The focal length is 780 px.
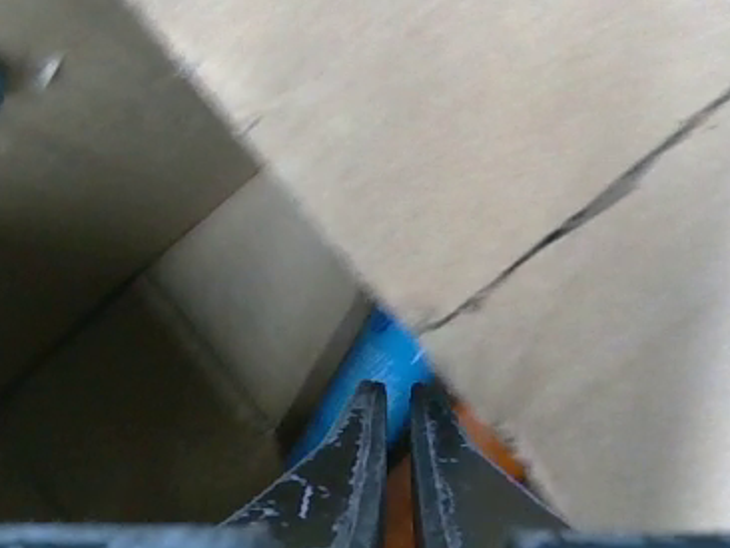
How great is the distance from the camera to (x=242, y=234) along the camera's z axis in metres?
0.311

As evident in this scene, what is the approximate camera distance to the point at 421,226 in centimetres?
11.6

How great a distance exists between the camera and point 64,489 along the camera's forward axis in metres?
0.313

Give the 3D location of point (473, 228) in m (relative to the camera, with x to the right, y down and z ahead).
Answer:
(0.016, -0.007, 0.115)

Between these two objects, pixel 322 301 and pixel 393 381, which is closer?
pixel 393 381

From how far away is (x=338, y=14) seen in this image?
0.390 feet

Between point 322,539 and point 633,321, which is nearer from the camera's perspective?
point 322,539

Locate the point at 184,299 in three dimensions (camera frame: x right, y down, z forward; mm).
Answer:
(-70, 10, 311)

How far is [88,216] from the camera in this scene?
0.232 m

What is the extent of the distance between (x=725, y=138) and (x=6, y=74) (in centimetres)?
12.9

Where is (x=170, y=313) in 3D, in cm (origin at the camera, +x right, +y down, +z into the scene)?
(-7.6, 1.6, 31.1)

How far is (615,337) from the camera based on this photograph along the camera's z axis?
113 mm

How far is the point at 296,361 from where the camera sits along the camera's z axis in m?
0.306

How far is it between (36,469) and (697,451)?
0.277 m

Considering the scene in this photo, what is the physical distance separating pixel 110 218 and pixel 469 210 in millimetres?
159

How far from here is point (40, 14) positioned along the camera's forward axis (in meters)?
0.147

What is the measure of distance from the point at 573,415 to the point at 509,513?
3.3 centimetres

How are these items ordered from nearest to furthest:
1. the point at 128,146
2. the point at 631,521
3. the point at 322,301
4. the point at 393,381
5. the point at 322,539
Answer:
the point at 322,539 → the point at 631,521 → the point at 128,146 → the point at 393,381 → the point at 322,301

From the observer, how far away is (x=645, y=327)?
0.370ft

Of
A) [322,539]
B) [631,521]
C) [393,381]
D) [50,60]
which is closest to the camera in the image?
[322,539]

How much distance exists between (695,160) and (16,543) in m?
0.104

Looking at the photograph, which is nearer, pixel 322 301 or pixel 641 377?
pixel 641 377

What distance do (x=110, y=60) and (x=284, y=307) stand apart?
14.9 cm
